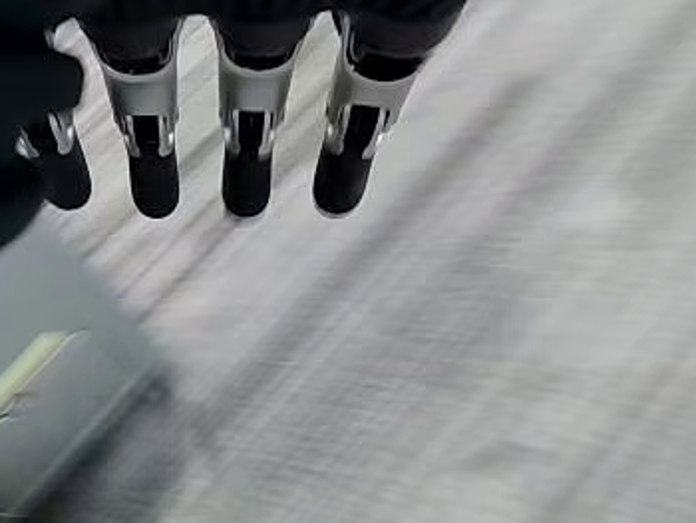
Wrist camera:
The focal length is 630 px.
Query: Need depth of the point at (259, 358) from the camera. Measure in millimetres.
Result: 451 millimetres
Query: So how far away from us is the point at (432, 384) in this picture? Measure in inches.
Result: 17.0 inches
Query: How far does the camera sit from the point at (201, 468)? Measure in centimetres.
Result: 40.7 centimetres
